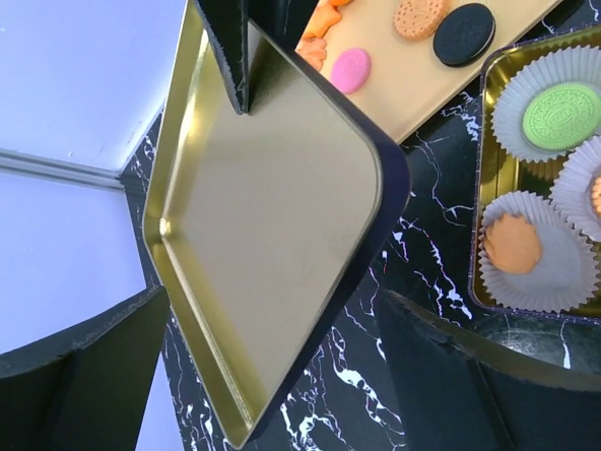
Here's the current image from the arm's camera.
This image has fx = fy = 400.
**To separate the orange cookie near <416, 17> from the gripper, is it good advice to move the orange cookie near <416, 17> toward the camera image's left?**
No.

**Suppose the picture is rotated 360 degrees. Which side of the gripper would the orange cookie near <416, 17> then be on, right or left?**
Right.

